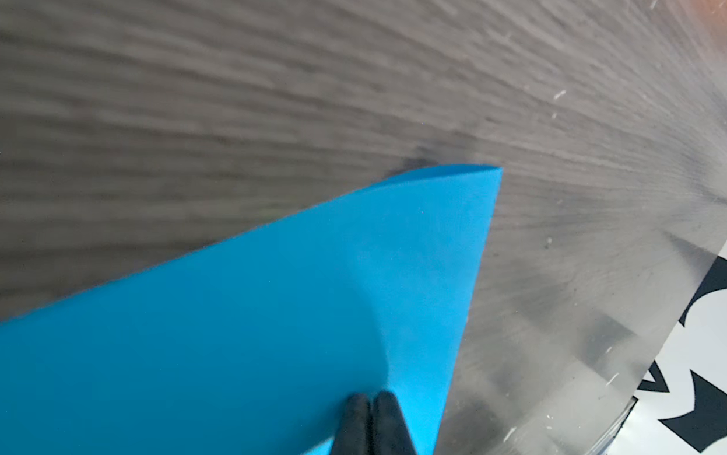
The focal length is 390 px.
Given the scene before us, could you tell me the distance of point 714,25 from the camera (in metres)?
0.140

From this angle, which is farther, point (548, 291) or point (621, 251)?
point (621, 251)

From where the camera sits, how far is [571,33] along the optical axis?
0.280 feet

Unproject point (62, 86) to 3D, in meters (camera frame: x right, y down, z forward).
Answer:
(-0.029, -0.013, 0.037)

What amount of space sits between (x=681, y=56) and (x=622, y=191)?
50 millimetres

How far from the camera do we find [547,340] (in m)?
0.185

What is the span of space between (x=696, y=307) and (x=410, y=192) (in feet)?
2.403

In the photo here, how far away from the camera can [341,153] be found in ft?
0.203

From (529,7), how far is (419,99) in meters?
0.030

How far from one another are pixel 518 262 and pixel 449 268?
0.042 m

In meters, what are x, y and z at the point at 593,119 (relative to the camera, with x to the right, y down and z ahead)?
(0.067, -0.030, 0.112)

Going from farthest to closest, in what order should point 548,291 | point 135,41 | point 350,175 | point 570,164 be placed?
point 548,291
point 570,164
point 350,175
point 135,41

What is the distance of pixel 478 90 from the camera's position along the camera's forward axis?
7.5cm

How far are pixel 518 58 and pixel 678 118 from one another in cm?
13.2

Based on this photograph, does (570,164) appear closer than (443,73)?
No

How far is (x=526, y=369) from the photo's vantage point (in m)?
0.185

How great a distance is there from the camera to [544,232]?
0.127 m

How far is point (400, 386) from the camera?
10.3 cm

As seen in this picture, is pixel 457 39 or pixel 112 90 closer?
pixel 112 90

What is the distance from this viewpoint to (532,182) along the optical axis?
0.348 ft

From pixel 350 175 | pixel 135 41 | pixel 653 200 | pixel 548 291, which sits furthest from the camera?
pixel 653 200

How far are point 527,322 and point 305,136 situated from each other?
0.432 feet

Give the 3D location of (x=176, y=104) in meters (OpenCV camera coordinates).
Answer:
(-0.021, -0.013, 0.044)
